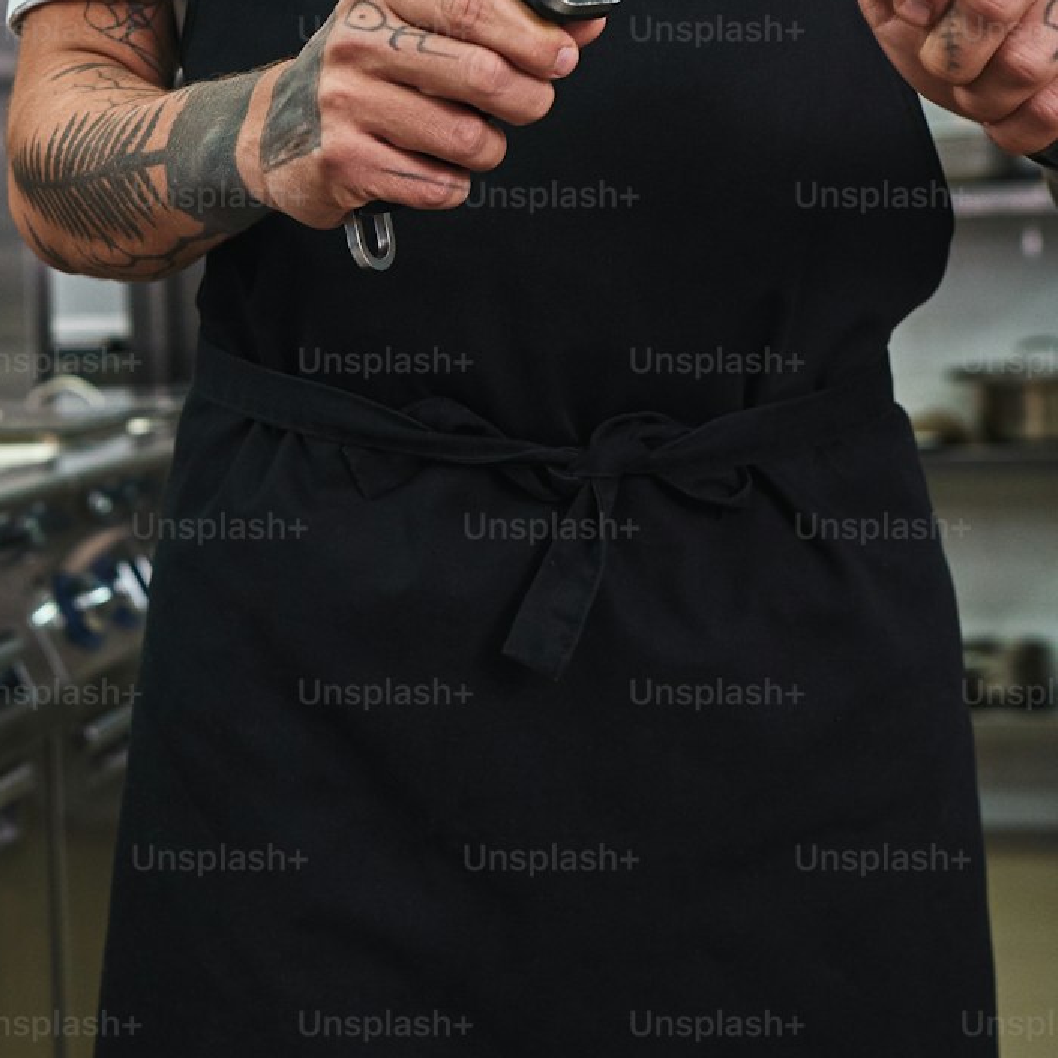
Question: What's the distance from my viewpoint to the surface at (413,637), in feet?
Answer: The surface at (413,637) is at a depth of 4.9ft.

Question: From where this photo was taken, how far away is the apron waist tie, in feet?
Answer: The apron waist tie has a depth from the camera of 4.9ft.

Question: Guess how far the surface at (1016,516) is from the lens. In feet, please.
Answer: Measured from the camera, the surface at (1016,516) is 16.1ft away.

